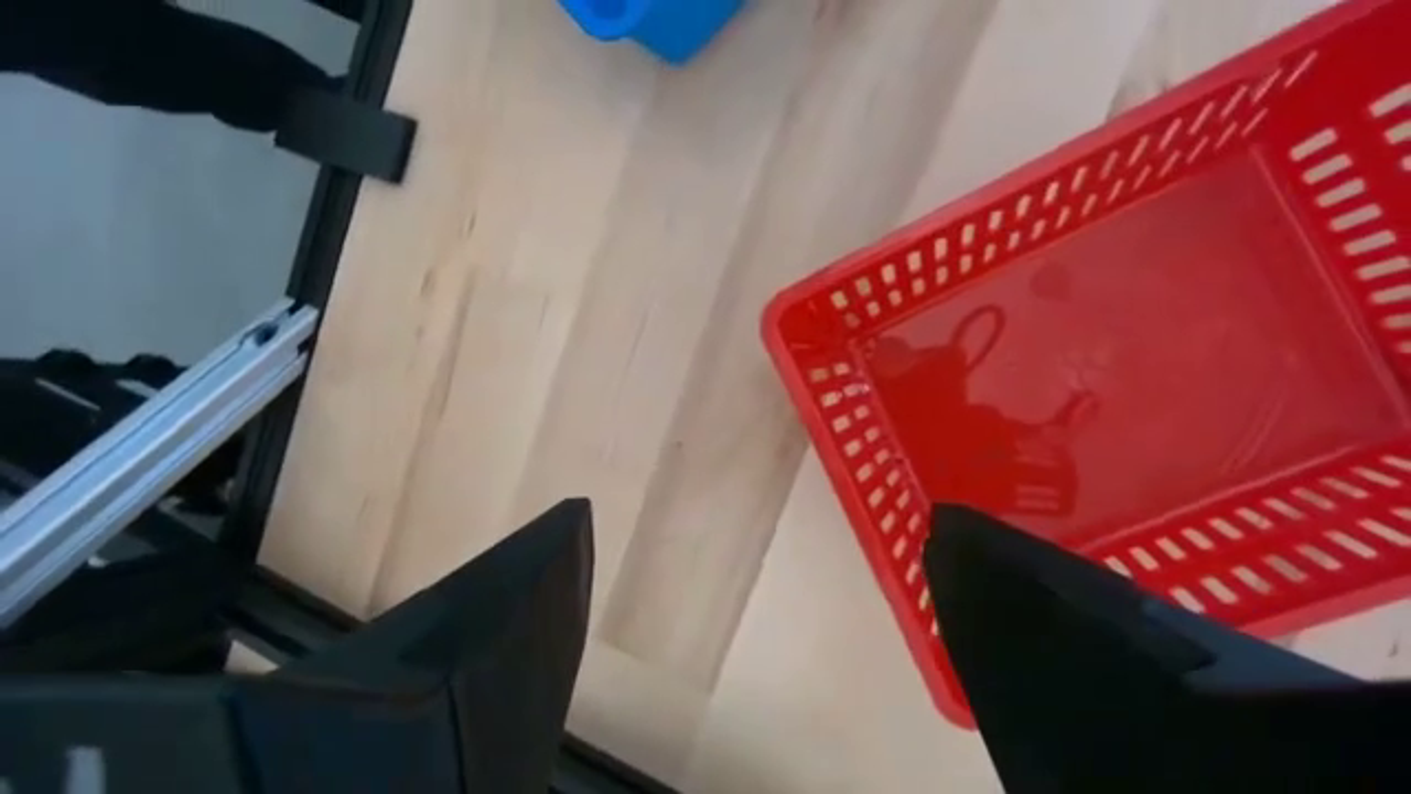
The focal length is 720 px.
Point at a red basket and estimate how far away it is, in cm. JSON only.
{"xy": [1099, 360], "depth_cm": 20.8}
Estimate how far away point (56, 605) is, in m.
0.227
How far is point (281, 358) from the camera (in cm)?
27.5
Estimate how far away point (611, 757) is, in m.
0.255
